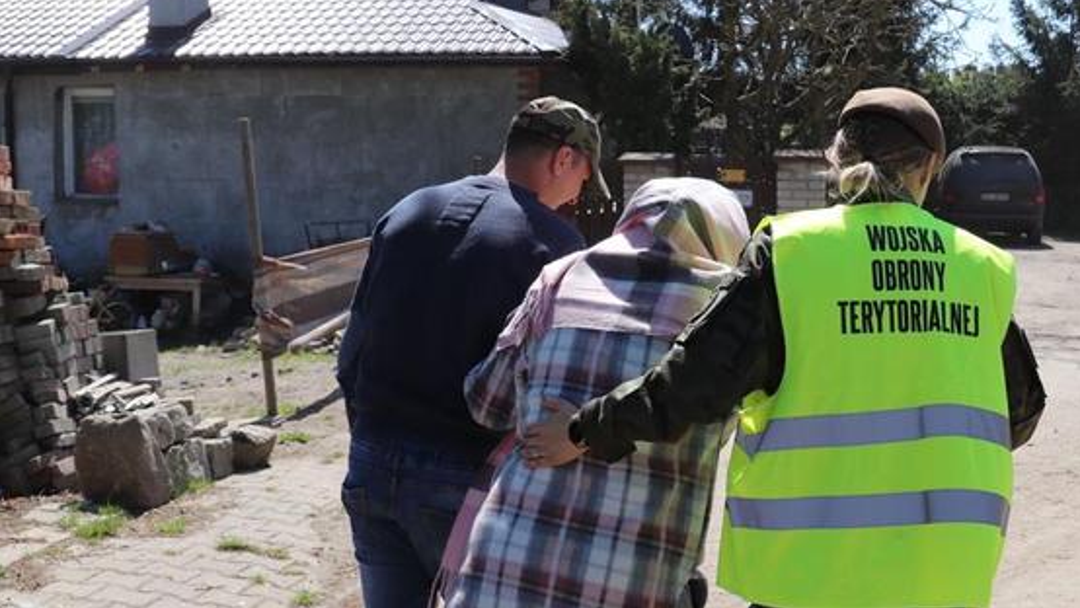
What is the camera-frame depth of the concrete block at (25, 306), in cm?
696.5
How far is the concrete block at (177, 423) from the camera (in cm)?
690.8
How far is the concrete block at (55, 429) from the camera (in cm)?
698.0
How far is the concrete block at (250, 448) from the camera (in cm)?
753.5
